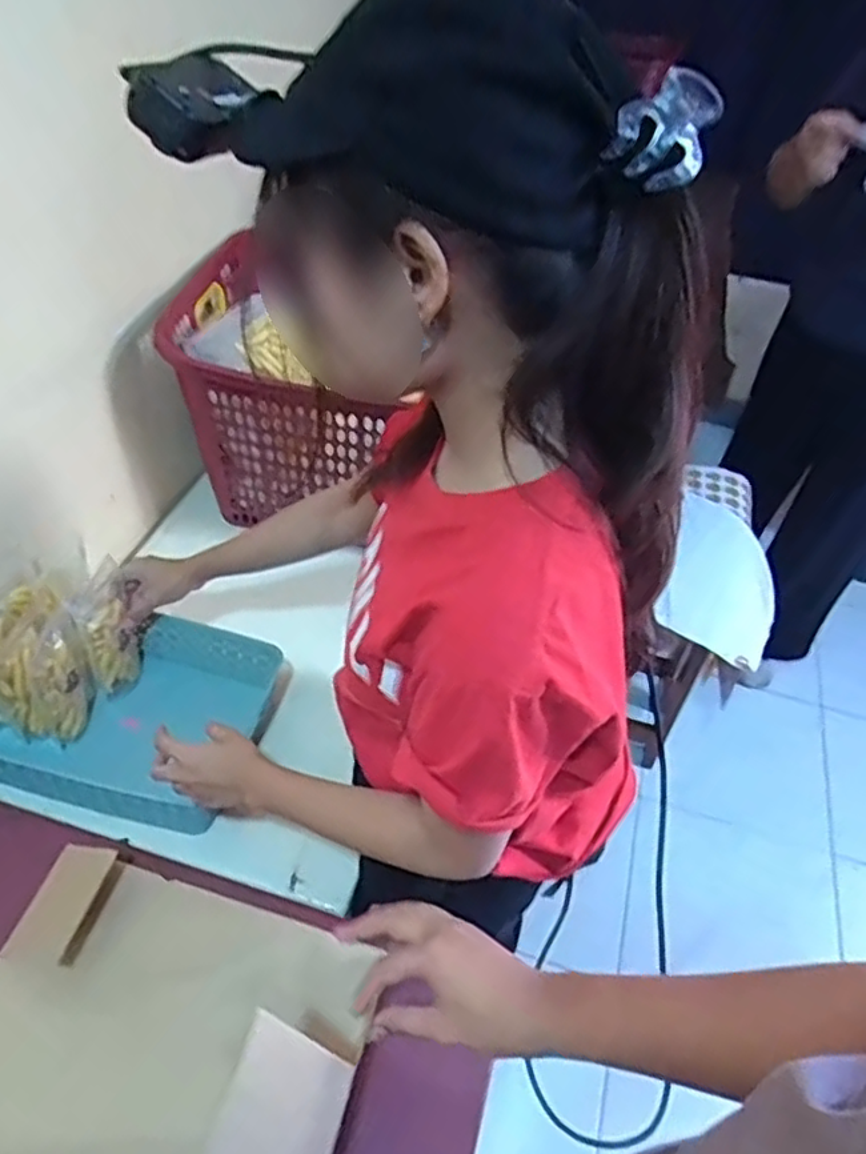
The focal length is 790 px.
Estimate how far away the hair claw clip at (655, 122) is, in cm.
38.7
